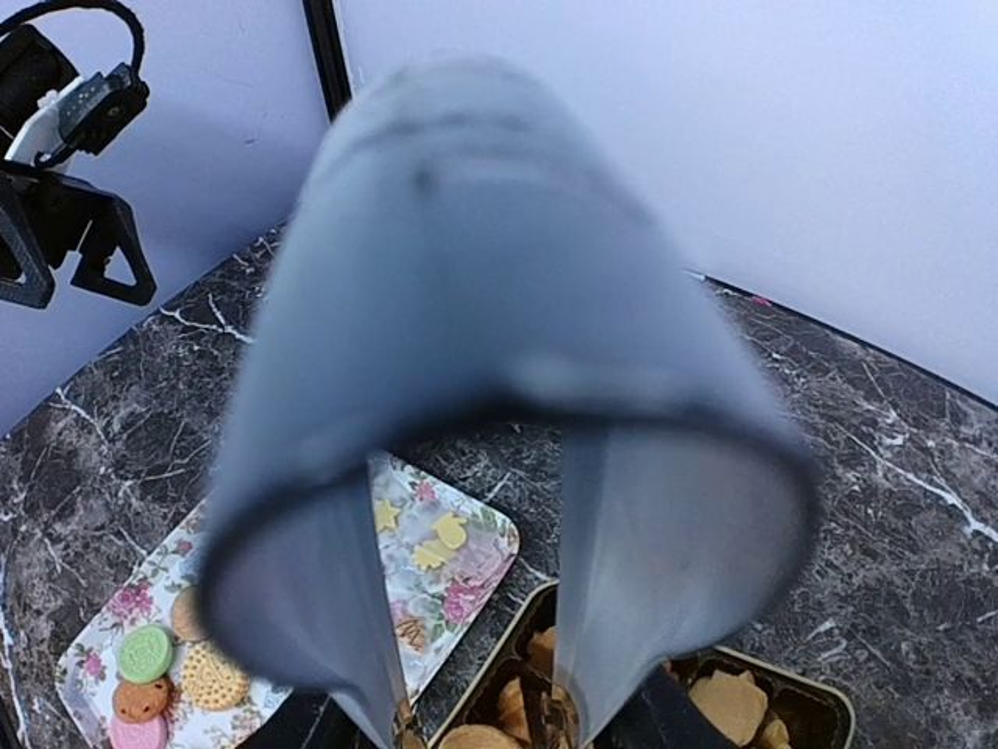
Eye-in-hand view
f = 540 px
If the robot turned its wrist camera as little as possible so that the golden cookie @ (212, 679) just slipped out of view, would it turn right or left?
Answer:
right
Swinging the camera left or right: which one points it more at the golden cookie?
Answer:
left
